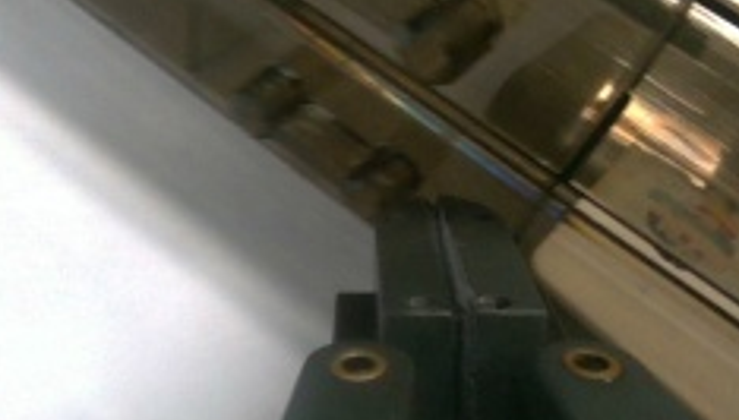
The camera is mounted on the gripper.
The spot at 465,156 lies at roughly 93 mm from the camera.
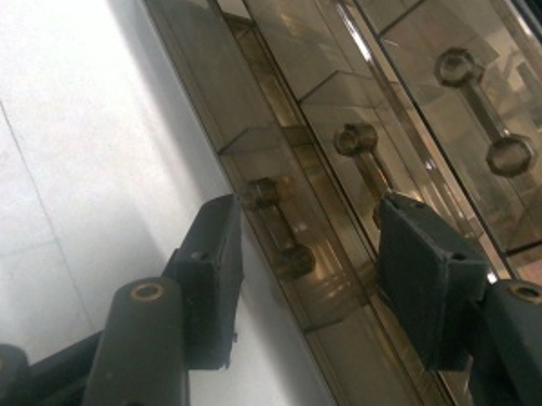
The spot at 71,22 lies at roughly 133 mm from the camera.
